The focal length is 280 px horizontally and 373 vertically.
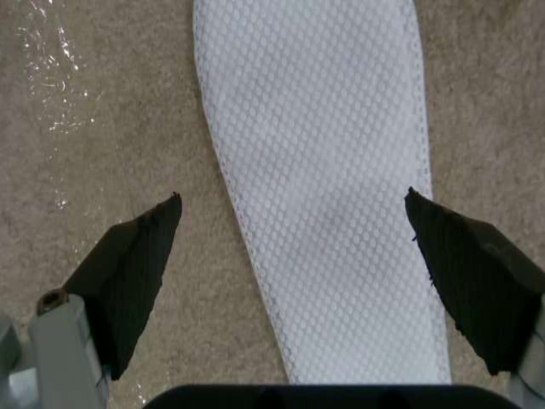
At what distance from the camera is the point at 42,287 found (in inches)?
6.22

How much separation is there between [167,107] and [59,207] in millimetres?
75

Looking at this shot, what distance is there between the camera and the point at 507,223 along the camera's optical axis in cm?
15.8

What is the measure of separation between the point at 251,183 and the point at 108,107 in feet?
0.280

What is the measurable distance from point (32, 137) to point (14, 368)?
0.125 metres

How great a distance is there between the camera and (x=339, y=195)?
0.495 ft

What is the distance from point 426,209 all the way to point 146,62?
14.8 cm

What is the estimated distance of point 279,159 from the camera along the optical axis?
0.150 metres

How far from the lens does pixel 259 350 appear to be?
16.3 cm

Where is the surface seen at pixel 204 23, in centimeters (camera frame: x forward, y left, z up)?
(14.4, 3.6, 7.1)

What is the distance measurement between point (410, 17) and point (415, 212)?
0.083m

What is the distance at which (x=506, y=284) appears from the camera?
75 millimetres

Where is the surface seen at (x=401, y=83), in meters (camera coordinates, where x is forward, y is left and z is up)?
(0.145, -0.068, 0.048)

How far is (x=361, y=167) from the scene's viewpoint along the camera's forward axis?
0.490 ft

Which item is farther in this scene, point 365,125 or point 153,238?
point 365,125

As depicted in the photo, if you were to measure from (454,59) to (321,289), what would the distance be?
121mm

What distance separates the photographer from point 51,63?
0.490 ft

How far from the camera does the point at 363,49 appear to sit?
144 mm

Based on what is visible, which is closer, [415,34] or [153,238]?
[153,238]

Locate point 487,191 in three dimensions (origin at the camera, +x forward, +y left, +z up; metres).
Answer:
(0.157, -0.123, 0.006)
